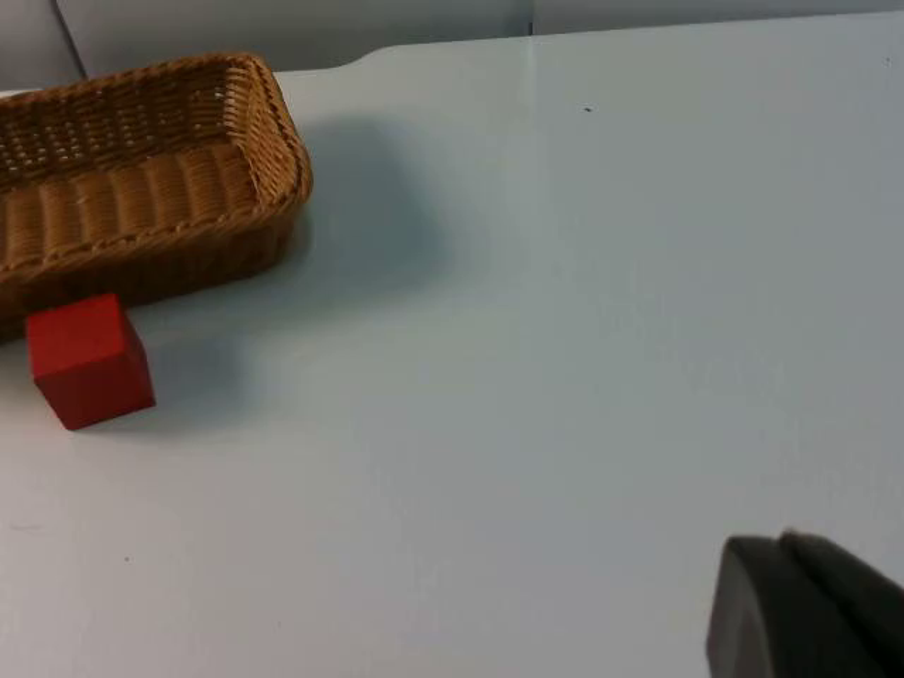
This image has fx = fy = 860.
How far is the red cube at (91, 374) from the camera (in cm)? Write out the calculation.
Actual span ≈ 6.6 cm
Edge pixels: (70, 305), (105, 419)
Span in the image = √((105 − 70)² + (419 − 305)²) = 119 px
Distance = focal length × actual span / span in the image = 860 × 6.6 / 119 = 47.7 cm
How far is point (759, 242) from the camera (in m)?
0.564
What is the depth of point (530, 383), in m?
0.496
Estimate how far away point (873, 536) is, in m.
0.424
